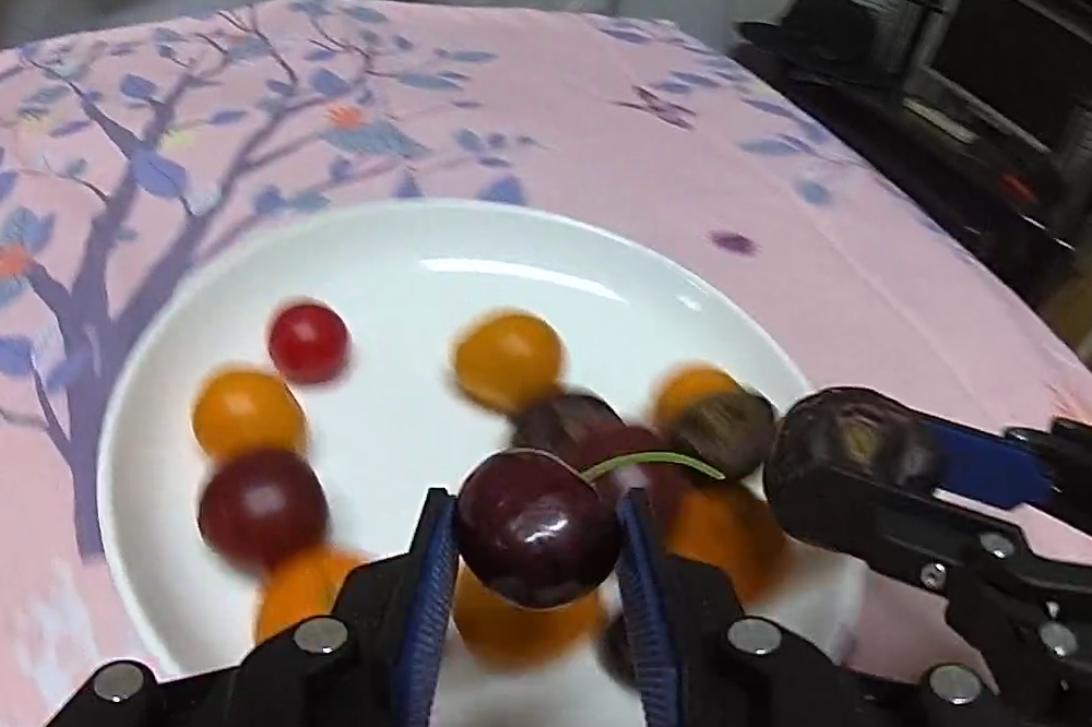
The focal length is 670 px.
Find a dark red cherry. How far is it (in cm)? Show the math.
Location: (539, 528)
Endpoints: (472, 473), (594, 588)
Size in the image = √((594 - 472)² + (588 - 473)²) = 168 px
True size ≈ 3.0 cm
Distance from the camera = focal length · true size / size in the image = 670 · 3.0 / 168 = 12.0 cm
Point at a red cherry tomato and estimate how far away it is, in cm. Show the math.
Location: (307, 343)
Endpoints: (266, 343), (351, 343)
Size in the image = 351 - 266 = 85 px
True size ≈ 3.1 cm
Distance from the camera = focal length · true size / size in the image = 670 · 3.1 / 85 = 24.4 cm
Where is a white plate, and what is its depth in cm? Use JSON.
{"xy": [436, 272], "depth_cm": 29.2}
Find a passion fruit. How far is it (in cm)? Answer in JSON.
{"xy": [856, 457], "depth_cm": 13.8}
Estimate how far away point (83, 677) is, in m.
0.15
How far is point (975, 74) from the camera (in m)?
1.18
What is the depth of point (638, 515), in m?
0.11
